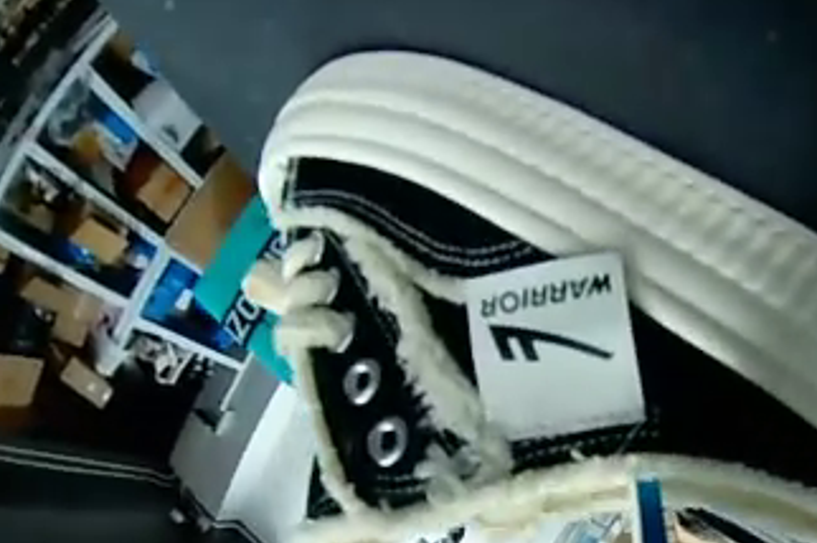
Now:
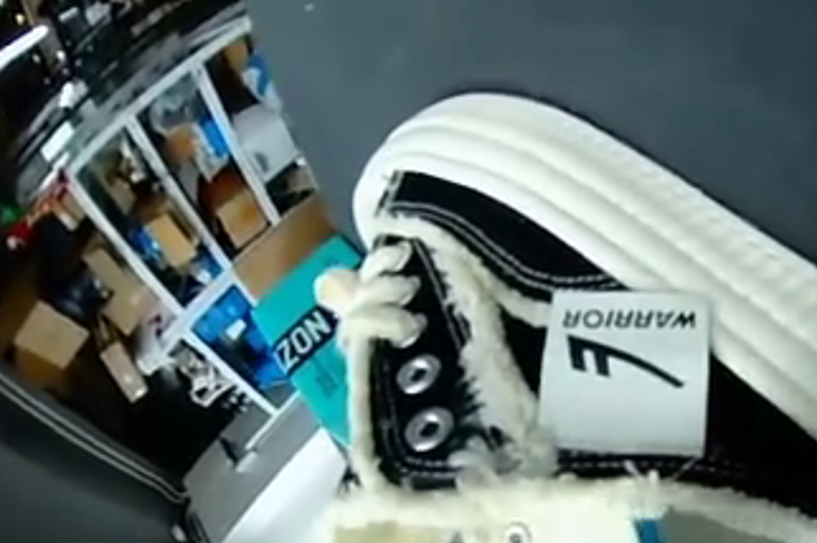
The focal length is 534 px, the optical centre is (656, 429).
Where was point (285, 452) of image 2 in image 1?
[258, 404]
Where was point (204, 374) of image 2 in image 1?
[163, 353]
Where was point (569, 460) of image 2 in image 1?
[522, 451]
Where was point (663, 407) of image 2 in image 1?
[598, 379]
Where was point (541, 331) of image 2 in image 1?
[465, 316]
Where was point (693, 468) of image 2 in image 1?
[638, 435]
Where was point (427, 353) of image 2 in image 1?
[365, 357]
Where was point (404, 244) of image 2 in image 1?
[316, 235]
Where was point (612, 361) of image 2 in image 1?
[538, 344]
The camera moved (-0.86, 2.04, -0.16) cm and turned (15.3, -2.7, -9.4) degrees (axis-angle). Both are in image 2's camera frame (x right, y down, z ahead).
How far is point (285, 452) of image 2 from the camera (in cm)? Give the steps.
In image 1: (258, 404)
Lens distortion: too large to triangulate
Depth ≈ 327.3 cm
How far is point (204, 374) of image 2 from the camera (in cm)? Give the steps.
In image 1: (163, 353)
Lens distortion: too large to triangulate
Depth ≈ 241.3 cm
